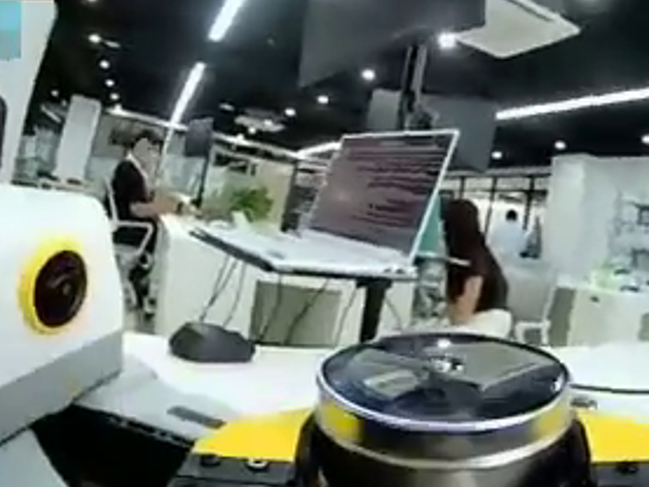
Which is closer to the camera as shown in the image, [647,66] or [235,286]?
[235,286]

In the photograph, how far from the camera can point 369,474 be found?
0.285 feet

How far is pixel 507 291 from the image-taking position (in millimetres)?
2367

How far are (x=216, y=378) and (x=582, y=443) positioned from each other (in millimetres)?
426

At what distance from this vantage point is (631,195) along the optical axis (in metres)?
4.88

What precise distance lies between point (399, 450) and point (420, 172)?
757mm

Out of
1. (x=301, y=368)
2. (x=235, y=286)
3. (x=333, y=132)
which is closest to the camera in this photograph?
(x=301, y=368)

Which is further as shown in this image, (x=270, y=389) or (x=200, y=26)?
(x=200, y=26)

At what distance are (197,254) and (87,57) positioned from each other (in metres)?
5.28

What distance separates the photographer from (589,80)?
4.07 meters

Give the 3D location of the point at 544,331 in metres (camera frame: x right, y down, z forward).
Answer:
(1.092, 0.467, 2.307)

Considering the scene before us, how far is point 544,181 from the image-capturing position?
17.818 feet

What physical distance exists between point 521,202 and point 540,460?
234.50 inches

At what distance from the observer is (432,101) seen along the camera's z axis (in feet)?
6.92

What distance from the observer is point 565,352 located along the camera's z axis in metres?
0.82

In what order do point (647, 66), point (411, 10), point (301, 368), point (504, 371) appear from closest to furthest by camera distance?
point (504, 371), point (301, 368), point (411, 10), point (647, 66)

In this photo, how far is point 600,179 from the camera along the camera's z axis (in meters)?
5.15

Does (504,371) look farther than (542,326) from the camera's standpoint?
No

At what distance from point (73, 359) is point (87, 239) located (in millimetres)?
34

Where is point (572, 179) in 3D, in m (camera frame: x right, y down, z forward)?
(2.801, -0.714, 5.083)

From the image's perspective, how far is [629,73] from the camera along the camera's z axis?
3682 millimetres

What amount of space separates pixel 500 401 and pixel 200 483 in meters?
0.06

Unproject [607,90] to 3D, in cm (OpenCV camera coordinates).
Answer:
(260.2, -142.8, 390.0)
